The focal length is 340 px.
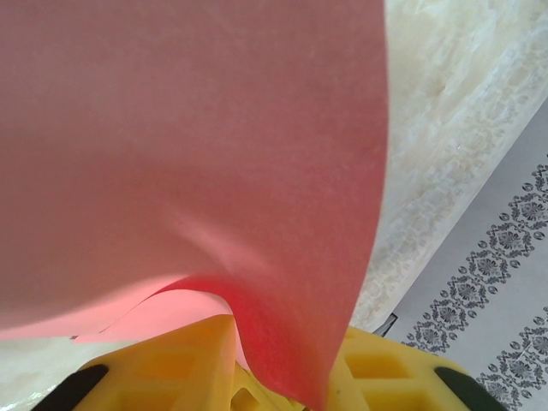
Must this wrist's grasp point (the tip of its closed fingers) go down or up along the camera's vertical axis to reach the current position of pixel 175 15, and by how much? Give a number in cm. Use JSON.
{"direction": "up", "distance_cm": 7.6}

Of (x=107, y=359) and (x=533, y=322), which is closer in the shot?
(x=107, y=359)

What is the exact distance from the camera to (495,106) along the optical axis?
0.30 m

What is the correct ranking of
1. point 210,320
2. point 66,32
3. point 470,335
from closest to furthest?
point 66,32, point 210,320, point 470,335

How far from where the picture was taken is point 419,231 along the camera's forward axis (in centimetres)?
38.2

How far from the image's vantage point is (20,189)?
0.07 m

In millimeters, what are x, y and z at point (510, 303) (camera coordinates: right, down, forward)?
(427, 168, 587)

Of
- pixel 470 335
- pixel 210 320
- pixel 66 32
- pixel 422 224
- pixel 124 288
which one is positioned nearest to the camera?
pixel 66 32

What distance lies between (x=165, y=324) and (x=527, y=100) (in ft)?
1.49

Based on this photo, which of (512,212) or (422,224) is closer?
(422,224)

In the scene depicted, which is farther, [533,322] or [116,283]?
[533,322]

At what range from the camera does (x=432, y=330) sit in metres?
0.67

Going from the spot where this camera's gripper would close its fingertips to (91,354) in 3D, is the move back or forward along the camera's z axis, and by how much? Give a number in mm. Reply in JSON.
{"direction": "forward", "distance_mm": 27}

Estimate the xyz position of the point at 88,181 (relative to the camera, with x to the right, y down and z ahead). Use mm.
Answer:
(-43, -7, 80)

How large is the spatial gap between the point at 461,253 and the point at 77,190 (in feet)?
2.26

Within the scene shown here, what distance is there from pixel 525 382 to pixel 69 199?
30.28 inches

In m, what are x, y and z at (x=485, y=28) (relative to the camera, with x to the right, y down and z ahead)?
(0.124, -0.103, 0.191)

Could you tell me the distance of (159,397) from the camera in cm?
5.8

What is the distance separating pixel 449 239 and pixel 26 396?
678 mm

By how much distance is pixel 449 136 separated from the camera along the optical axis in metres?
0.26

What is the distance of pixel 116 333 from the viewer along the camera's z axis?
12.3 cm

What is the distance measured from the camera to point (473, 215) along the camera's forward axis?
609mm

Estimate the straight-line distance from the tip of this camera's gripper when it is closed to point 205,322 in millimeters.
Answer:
20

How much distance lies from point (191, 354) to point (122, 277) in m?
0.04

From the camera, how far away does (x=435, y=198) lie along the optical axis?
13.44 inches

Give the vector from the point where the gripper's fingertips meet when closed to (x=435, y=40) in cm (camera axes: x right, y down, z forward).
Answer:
(7.9, -11.5, 6.6)
